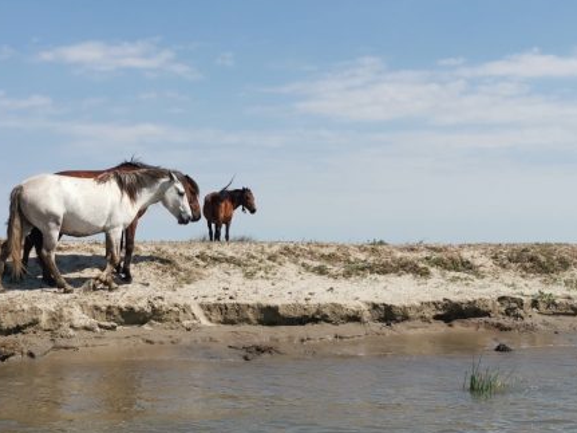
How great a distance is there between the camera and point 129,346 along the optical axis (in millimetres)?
12204

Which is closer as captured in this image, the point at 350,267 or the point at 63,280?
the point at 63,280

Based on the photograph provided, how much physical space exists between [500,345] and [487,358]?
799 millimetres

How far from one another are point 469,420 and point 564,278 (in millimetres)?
9181

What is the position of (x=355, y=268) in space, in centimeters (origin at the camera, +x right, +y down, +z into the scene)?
(126, 99, 1600)

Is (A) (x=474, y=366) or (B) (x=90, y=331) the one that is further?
(B) (x=90, y=331)

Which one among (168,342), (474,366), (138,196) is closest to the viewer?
(474,366)

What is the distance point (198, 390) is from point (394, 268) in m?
7.17

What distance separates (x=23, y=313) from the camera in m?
12.3

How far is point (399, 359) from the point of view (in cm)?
1202

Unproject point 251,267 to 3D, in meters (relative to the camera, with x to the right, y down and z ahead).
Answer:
(-0.70, 0.94, 15.52)

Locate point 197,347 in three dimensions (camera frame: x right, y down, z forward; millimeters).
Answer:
(-1345, 1931, 12343)

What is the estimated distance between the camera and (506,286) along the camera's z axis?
1586cm

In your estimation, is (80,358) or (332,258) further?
(332,258)

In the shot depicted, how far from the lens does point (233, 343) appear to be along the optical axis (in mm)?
12538

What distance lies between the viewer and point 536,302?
1481 cm

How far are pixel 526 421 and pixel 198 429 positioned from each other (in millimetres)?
3197

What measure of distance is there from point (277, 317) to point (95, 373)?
350 cm

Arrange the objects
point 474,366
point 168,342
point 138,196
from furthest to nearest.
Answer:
point 138,196, point 168,342, point 474,366

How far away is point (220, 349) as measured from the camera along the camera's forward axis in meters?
12.3

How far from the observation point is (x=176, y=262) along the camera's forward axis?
15457 millimetres

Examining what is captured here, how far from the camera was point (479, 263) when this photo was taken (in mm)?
16940

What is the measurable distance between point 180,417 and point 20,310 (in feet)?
15.9
